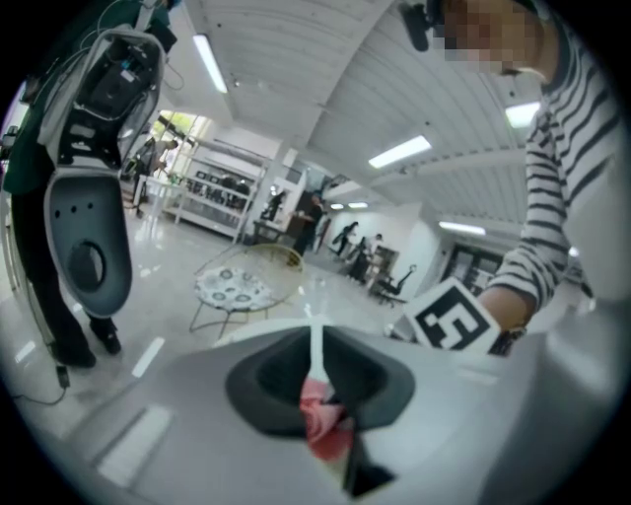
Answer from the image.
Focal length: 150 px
- How far is the surface at (x=414, y=333) from where the picture was taken?
- 11 cm
- From this vantage point, how far off is the surface at (x=405, y=219)?
- 338 cm
- The surface at (x=243, y=312) from the surface at (x=352, y=140), distance?
- 305 cm
- Which is further into the scene, the surface at (x=352, y=140) or the surface at (x=327, y=275)?
- the surface at (x=327, y=275)
